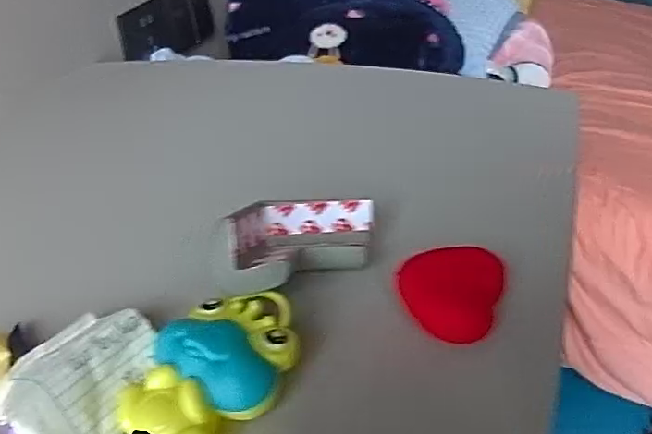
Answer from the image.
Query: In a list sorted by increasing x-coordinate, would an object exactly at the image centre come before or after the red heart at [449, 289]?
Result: Before.
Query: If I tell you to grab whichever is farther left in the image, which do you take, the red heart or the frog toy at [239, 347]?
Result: The frog toy.
